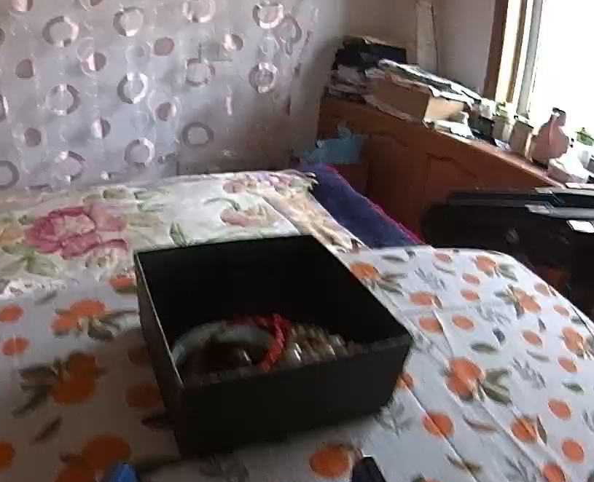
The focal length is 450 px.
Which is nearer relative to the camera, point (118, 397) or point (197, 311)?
point (118, 397)

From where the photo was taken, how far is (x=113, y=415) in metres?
0.219

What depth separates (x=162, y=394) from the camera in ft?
0.769

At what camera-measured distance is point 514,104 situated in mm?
1895

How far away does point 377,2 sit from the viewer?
7.264 ft

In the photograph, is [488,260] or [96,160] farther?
[96,160]

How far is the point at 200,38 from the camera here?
1.923 metres

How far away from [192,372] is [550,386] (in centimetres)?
26.9

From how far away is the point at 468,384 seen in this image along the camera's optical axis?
0.943 ft

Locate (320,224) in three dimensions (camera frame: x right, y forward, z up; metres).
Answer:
(0.064, 1.240, 0.046)

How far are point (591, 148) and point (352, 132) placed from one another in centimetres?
111.8

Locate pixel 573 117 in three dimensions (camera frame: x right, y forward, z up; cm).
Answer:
(106.7, 146.5, 54.6)

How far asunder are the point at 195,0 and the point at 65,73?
2.165 feet

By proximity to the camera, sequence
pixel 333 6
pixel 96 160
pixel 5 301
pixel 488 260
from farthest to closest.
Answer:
pixel 333 6 → pixel 96 160 → pixel 488 260 → pixel 5 301

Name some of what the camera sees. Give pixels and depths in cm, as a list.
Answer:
- black box (267, 341): 25.5 cm

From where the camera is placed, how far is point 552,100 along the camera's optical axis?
1744mm

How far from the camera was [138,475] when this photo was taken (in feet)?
0.613

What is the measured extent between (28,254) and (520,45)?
2.125 m
